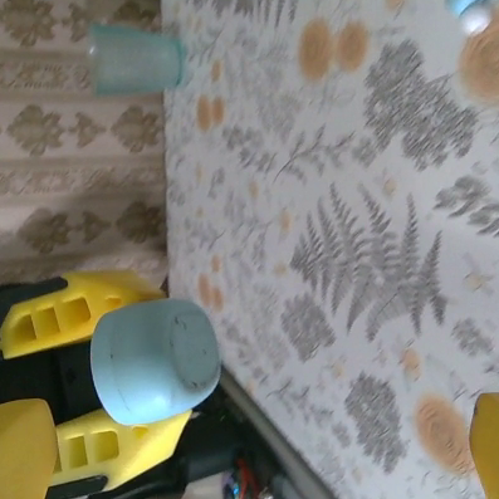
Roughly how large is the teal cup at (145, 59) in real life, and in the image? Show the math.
Physical size ≈ 10.5 cm
Endpoints: (91, 59), (184, 59)
Size in pixels = 184 − 91 = 93 px
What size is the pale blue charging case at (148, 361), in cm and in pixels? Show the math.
Physical size ≈ 4.3 cm
Endpoints: (93, 375), (217, 344)
Size in pixels = √((217 − 93)² + (375 − 344)²) = 128 px
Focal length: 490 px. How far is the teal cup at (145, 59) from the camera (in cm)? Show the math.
Depth = focal length × physical size ÷ size in pixels = 490 × 10.5 ÷ 93 = 55.3 cm
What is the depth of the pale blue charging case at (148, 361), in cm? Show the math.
Depth = focal length × physical size ÷ size in pixels = 490 × 4.3 ÷ 128 = 16.5 cm
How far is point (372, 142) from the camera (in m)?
0.293
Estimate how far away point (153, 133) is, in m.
0.740
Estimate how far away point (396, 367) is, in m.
0.294
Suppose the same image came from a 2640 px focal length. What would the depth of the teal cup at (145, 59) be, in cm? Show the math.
Depth = focal length × physical size ÷ size in pixels = 2640 × 10.5 ÷ 93 = 298.1 cm
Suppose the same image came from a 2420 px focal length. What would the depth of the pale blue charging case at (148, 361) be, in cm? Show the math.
Depth = focal length × physical size ÷ size in pixels = 2420 × 4.3 ÷ 128 = 81.3 cm
